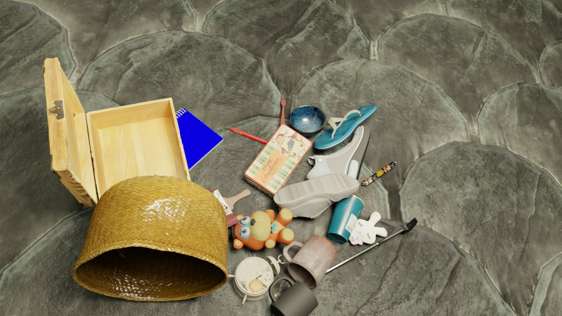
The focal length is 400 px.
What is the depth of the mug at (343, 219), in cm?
111.5
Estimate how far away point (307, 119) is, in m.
1.238
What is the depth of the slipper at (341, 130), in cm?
126.9
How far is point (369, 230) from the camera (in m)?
1.106
